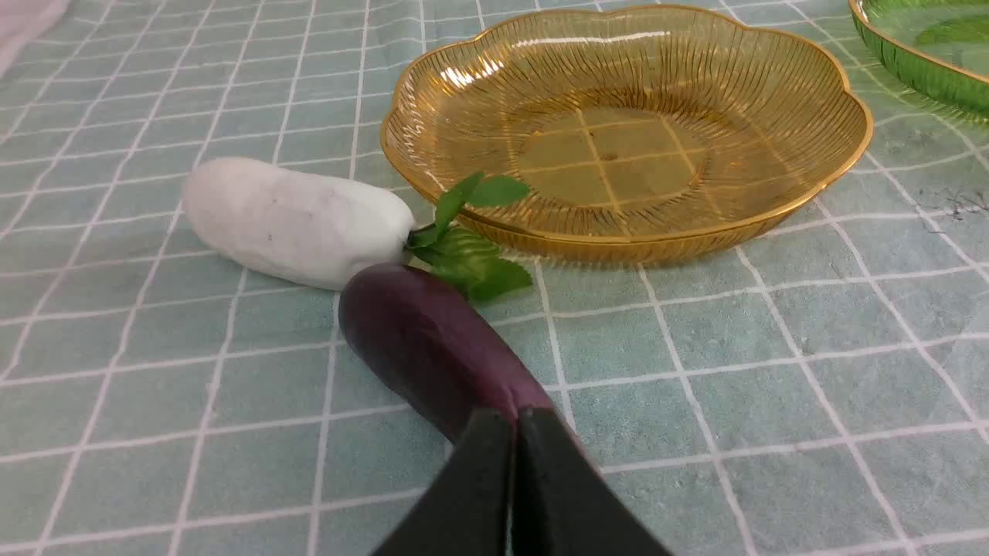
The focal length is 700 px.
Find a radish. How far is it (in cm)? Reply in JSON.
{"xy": [307, 226], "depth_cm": 29.6}
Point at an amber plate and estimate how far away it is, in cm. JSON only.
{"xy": [674, 120], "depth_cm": 42.0}
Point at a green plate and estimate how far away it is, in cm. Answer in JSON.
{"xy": [925, 35], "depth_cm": 46.1}
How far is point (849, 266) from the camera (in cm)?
31.5
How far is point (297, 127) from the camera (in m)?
0.45
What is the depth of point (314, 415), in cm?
27.8
